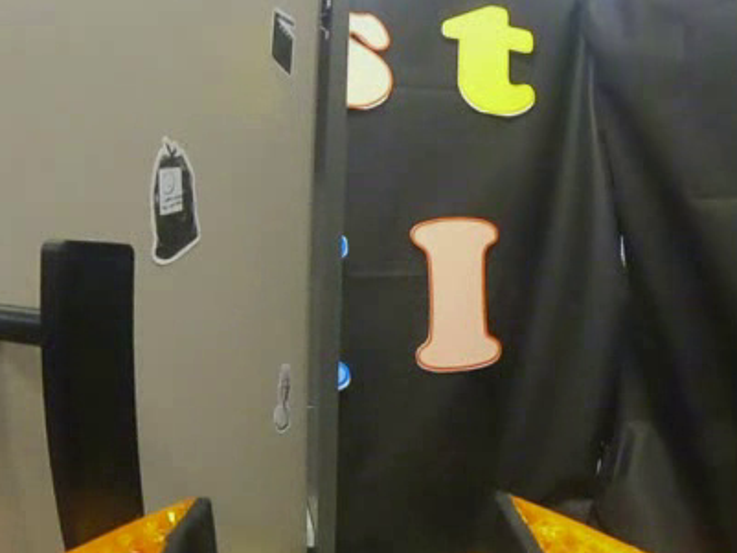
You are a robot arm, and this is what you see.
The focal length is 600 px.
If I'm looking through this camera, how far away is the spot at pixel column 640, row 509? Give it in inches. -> 35.1 in
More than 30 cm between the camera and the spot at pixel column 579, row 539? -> No
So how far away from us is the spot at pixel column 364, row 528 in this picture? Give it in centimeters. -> 93.6 cm
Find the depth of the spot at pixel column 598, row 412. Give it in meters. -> 0.991 m
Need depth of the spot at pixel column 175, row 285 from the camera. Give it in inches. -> 8.8 in
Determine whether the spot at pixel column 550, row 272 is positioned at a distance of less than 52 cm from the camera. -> No
